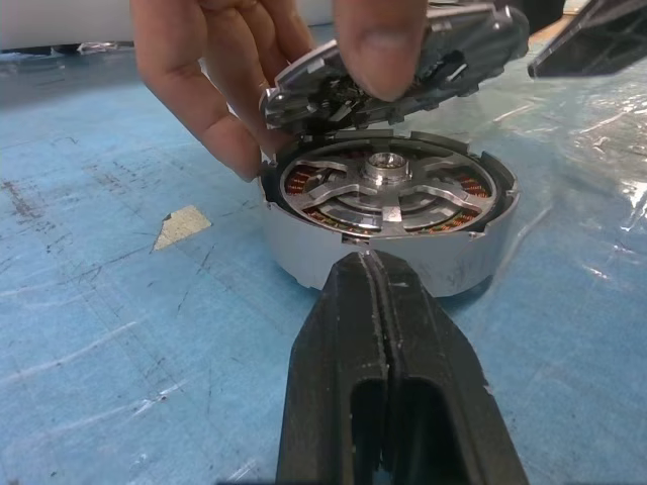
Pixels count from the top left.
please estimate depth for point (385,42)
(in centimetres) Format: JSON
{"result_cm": 9.0}
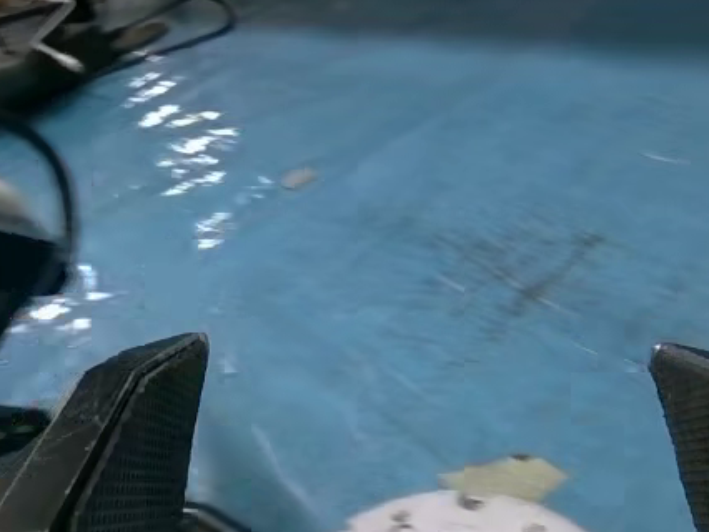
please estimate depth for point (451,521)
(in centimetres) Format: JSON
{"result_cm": 14.8}
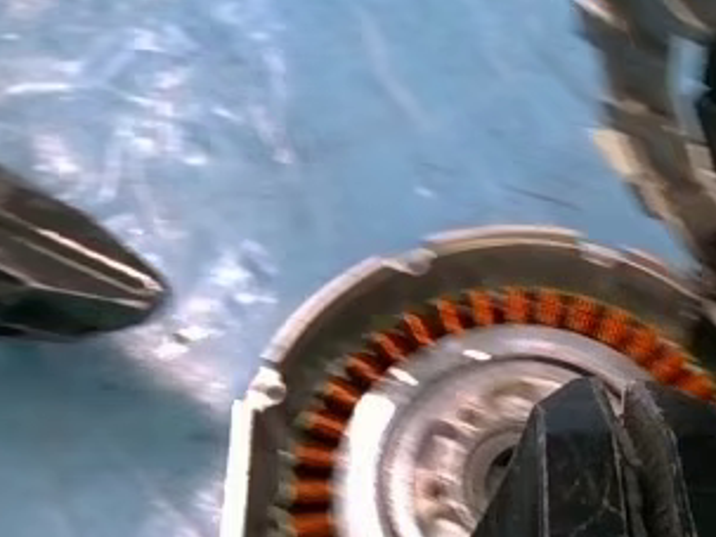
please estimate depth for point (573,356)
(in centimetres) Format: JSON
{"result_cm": 16.3}
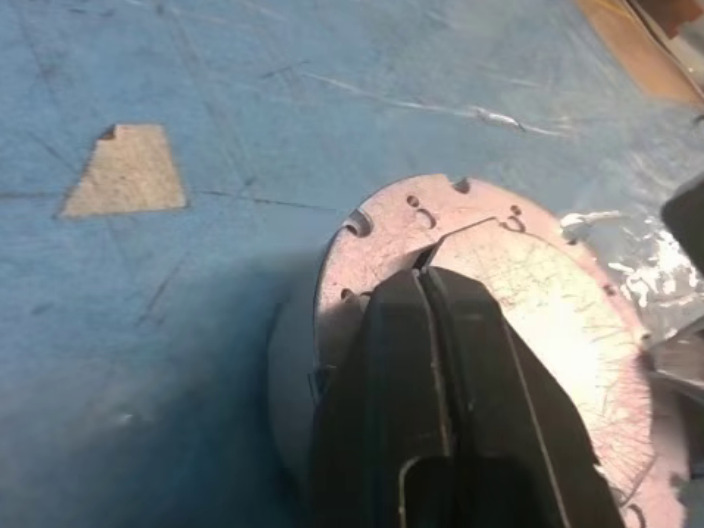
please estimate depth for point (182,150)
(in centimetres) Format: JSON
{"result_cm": 14.4}
